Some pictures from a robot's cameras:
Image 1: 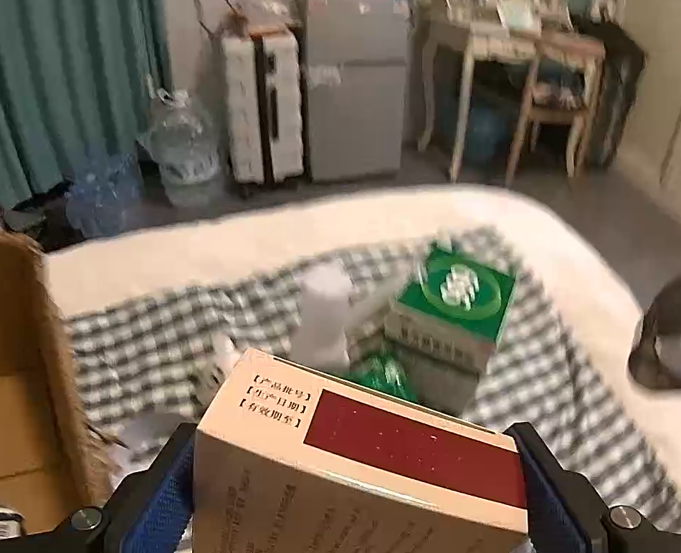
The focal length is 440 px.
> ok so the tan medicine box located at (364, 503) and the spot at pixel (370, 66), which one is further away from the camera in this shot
spot at pixel (370, 66)
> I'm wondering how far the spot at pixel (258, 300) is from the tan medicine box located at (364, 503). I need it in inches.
12.2
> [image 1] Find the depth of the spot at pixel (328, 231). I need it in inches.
18.4
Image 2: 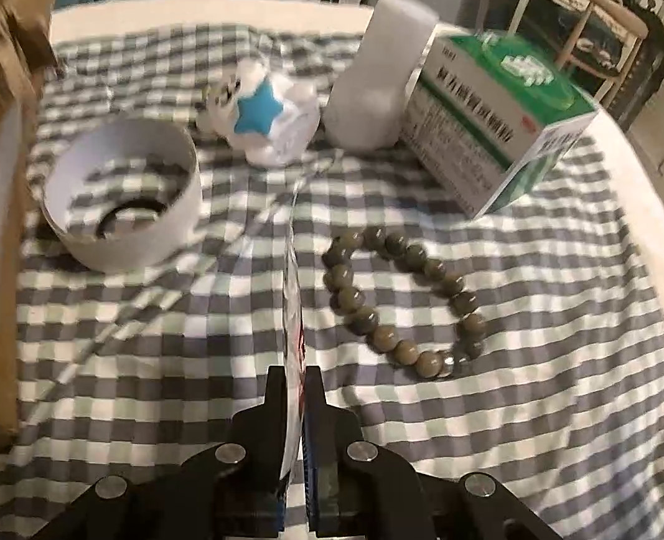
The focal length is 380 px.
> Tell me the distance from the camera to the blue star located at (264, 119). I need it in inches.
6.8
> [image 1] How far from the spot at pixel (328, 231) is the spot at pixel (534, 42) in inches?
56.8
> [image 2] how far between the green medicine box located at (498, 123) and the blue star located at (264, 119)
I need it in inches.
4.5
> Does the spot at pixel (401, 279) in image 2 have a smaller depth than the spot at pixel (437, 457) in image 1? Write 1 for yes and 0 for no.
0
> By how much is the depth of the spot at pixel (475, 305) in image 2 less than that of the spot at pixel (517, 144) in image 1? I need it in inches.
54.1
